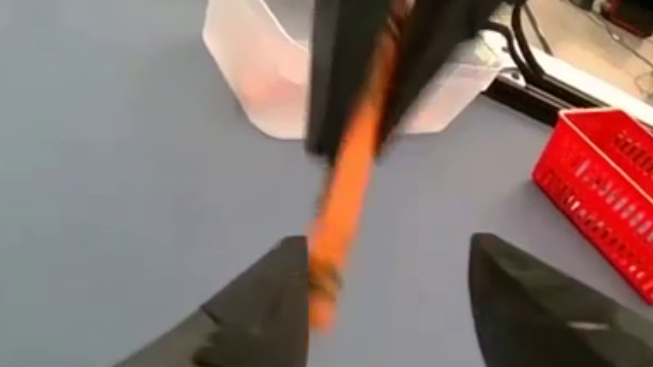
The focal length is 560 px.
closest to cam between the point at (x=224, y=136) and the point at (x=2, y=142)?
The point at (x=2, y=142)
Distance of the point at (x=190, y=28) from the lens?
38.8 centimetres
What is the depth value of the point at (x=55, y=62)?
30.5 centimetres
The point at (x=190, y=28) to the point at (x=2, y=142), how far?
17.1 centimetres
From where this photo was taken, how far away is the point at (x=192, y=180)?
28.3 centimetres
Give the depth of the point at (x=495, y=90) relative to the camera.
51.6 centimetres
